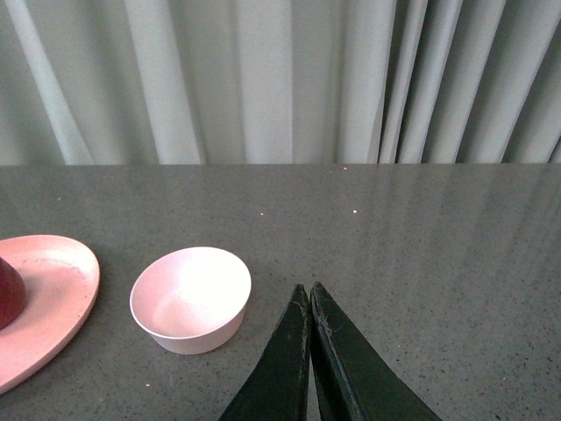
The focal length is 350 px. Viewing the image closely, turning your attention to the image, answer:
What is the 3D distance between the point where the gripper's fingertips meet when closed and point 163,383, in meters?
0.277

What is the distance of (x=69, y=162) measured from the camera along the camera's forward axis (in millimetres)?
708

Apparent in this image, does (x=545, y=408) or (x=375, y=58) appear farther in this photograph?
(x=375, y=58)

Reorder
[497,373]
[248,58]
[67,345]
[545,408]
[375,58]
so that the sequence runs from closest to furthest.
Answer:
[545,408] < [497,373] < [67,345] < [375,58] < [248,58]

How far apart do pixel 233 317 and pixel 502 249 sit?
1.236 feet

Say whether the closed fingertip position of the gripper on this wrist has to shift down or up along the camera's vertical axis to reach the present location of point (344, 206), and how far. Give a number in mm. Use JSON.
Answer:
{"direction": "up", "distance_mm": 36}

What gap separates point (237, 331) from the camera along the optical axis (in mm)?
362

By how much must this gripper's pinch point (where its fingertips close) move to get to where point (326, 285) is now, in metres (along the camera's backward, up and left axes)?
(-0.317, -0.062, -0.047)

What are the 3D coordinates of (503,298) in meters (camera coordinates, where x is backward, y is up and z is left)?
(-0.397, -0.096, -0.256)

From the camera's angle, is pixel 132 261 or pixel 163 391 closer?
pixel 163 391

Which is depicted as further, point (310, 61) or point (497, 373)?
point (310, 61)

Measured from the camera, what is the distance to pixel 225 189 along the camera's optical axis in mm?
622

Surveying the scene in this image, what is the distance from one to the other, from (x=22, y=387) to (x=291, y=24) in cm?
56.9

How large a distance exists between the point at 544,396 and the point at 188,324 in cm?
33.7

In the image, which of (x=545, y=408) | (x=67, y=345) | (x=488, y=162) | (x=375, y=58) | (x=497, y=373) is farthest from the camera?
(x=488, y=162)

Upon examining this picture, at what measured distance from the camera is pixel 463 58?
1.811ft

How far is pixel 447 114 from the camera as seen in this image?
2.020 ft

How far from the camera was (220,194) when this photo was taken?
0.606m

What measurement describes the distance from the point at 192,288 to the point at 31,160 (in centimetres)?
56.3

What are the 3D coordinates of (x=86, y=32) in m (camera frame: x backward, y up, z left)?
(-0.568, 0.301, 0.320)

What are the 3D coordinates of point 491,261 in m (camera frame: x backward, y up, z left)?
(-0.450, -0.061, -0.274)

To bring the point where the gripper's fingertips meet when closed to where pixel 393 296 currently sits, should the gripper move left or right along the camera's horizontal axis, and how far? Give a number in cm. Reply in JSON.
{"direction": "right", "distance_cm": 12.1}

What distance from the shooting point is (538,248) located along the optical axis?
0.472 metres

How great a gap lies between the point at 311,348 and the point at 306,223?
441 millimetres

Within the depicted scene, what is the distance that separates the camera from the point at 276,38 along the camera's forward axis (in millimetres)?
557

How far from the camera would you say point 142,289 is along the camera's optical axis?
0.371 meters

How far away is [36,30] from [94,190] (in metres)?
0.263
